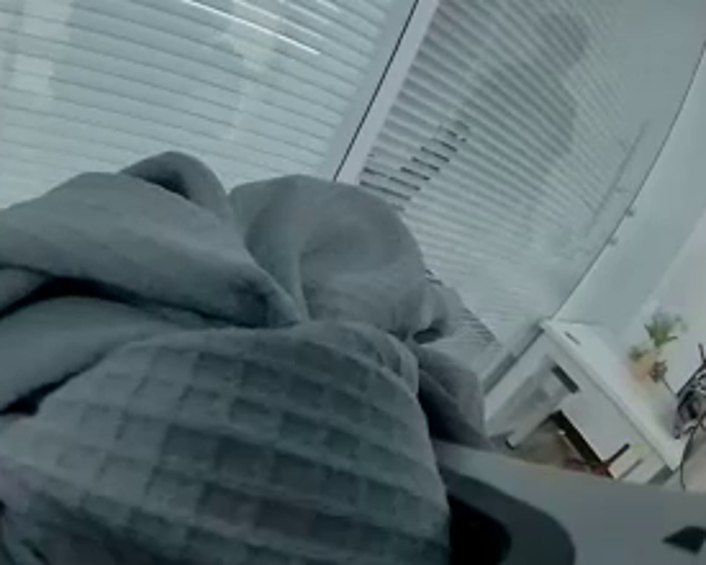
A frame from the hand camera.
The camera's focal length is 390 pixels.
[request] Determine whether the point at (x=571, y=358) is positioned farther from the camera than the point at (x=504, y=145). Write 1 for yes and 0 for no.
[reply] 1
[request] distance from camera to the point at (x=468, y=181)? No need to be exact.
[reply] about 758 mm
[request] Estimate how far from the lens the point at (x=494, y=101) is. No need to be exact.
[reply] about 670 mm
